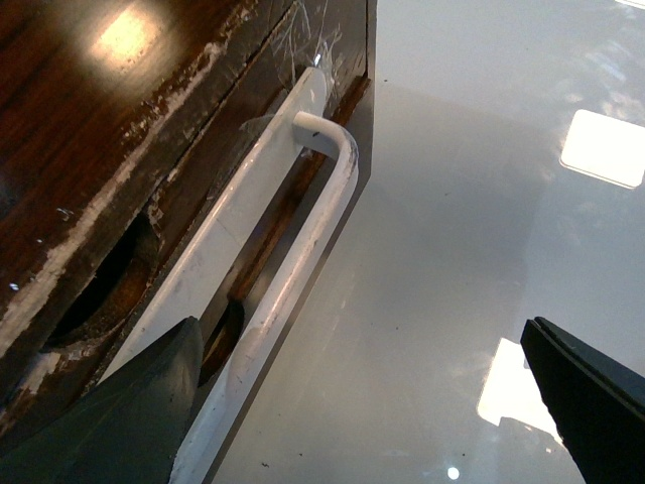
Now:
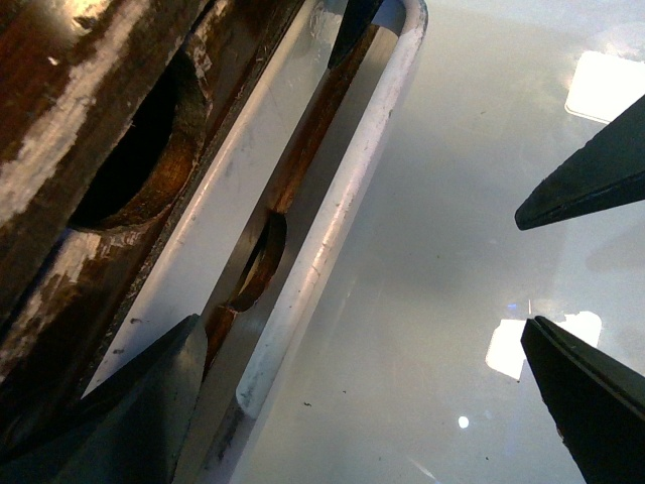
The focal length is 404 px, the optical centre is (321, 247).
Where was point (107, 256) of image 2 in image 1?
[64, 369]
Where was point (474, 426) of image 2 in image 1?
out of view
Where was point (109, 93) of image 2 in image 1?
[76, 262]
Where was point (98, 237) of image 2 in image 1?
[58, 355]
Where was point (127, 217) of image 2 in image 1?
[87, 330]
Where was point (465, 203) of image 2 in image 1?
[422, 276]
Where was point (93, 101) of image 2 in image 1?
[63, 271]
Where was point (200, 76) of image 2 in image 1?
[153, 223]
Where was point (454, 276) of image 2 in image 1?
[408, 346]
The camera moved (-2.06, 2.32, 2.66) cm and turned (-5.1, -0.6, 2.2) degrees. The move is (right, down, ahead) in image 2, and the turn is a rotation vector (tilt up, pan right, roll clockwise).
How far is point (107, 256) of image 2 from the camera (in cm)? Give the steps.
Same point in image 1: (64, 369)
Lens distortion: small
Without the rotation = (64, 369) rotated by (5.1, 0.6, -2.2) degrees = (80, 339)
Parallax in y = 339 - 256 = 83 px
Pixels from centre = 339 - 247 = 92 px
Depth = (focal length * move down - pixels from centre * move ahead) / parallax = (404 * 2.32 - 92 * 2.66) / 83 = (937.28 - 244.72) / 83 = 692.56 / 83 = 8.3 cm
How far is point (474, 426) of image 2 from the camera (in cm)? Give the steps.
Same point in image 1: out of view, so can't triangulate
Depth by eye: about 23.7 cm
